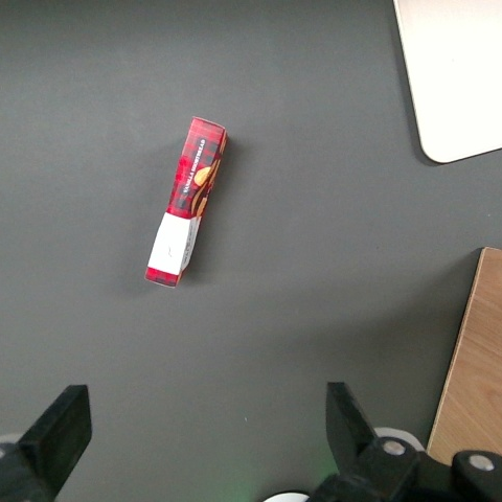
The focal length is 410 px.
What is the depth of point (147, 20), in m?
0.556
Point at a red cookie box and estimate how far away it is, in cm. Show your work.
Location: (187, 199)
Opposite edges: (162, 284), (211, 122)
Span in the image = √((211 − 162)² + (284 − 122)²) = 169 px
Physical span ≈ 21.8 cm
Distance from the camera = focal length × physical span / span in the image = 410 × 21.8 / 169 = 52.9 cm
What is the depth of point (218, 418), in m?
0.666
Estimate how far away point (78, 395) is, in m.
0.139
